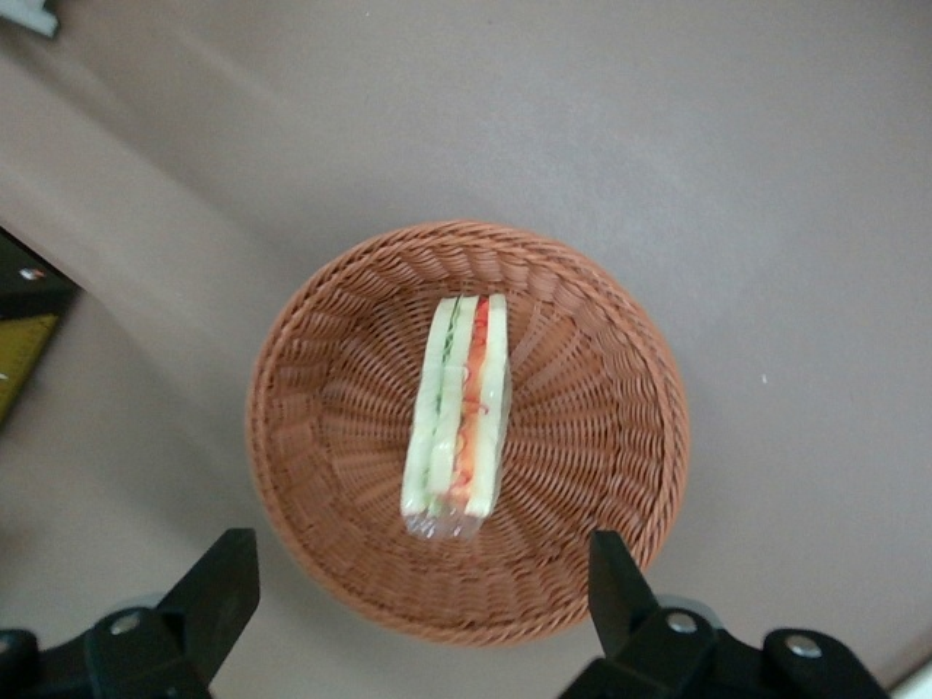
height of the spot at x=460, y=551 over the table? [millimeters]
16
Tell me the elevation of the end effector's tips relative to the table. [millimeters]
254
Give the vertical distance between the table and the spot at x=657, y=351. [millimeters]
57
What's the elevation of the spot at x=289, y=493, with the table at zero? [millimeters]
41
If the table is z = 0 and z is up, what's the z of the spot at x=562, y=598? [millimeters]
44
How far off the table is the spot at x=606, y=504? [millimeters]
16
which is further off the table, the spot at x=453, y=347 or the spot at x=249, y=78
spot at x=453, y=347
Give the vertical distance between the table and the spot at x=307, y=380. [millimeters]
22
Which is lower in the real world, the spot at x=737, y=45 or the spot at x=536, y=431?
spot at x=737, y=45
